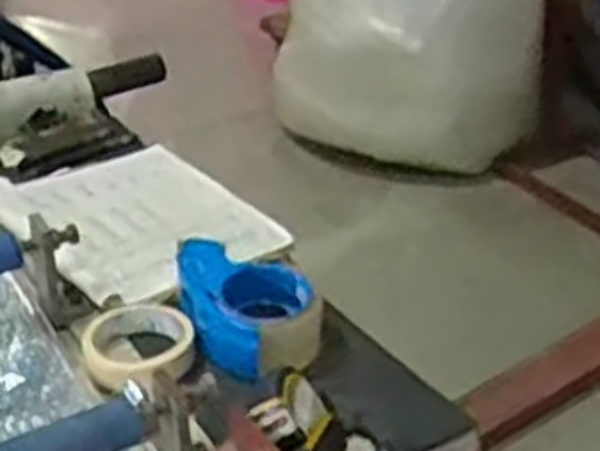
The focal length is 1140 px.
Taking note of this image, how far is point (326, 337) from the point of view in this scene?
0.98m

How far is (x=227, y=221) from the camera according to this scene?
1.18m

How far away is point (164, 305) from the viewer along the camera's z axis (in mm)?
1009

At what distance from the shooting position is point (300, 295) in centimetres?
99.0

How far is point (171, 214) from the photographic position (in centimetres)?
120.4

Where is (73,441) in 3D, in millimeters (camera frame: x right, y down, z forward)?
(-151, 144, 756)

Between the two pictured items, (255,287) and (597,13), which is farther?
(597,13)

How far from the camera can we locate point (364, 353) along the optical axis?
3.181ft

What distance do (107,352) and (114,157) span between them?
0.36m

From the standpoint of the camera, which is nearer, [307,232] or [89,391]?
[89,391]

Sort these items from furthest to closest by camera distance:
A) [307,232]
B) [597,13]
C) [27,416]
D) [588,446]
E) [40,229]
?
[597,13]
[307,232]
[588,446]
[40,229]
[27,416]

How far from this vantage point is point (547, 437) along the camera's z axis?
6.245 ft

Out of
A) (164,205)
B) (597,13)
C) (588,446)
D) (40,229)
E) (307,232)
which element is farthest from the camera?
(597,13)

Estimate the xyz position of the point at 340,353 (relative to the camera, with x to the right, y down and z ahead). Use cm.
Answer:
(3.4, 10.9, 97.6)

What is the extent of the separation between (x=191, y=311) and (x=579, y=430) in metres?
1.12

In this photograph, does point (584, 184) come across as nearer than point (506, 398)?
No

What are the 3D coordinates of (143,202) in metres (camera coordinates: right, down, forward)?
(-0.170, -0.025, 1.224)

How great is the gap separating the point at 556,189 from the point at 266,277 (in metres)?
1.80

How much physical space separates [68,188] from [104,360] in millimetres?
347

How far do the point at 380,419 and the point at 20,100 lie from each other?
65.1 centimetres

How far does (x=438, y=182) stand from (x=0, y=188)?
1.86m

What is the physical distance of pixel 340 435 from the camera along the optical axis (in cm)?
89.1

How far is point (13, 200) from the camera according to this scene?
4.037 ft
